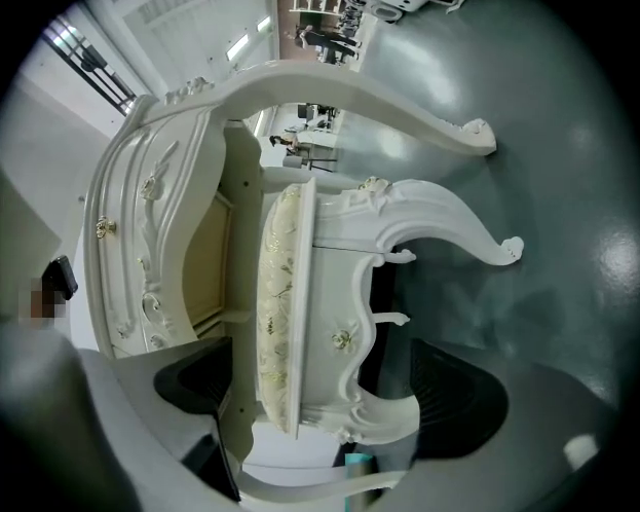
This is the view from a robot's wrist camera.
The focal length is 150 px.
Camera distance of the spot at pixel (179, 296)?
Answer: 0.162 m, roughly.
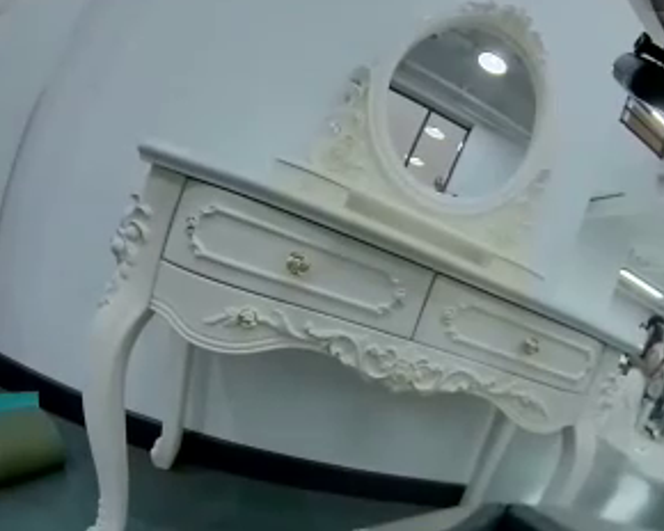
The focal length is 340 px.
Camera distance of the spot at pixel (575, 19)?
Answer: 0.896 m, roughly.
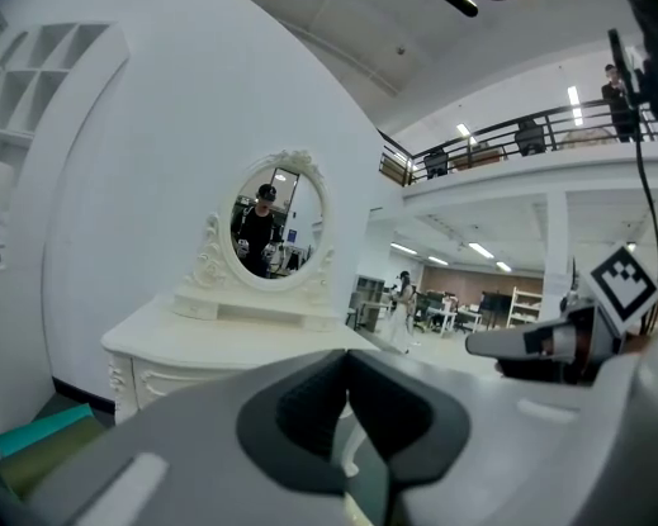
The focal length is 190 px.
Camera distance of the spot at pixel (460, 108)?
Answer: 2.872 m, roughly.
